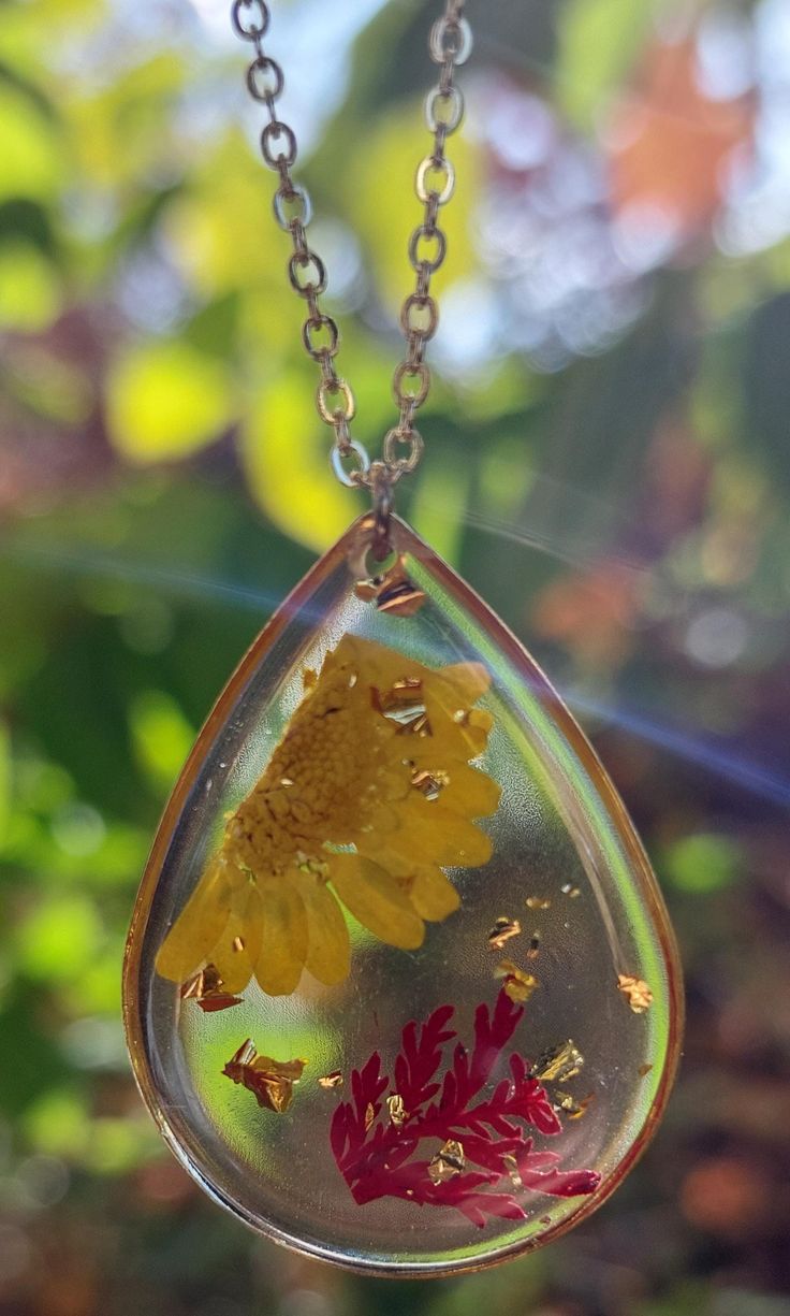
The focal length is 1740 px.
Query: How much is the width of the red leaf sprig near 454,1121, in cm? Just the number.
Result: 1.4
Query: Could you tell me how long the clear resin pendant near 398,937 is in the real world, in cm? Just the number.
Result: 4.0
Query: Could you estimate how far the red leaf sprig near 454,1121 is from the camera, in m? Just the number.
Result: 0.092
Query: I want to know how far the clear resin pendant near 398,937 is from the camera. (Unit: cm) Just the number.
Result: 9.1
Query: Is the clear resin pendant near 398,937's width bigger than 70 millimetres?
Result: no
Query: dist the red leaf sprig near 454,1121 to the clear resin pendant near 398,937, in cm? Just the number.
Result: 1.0
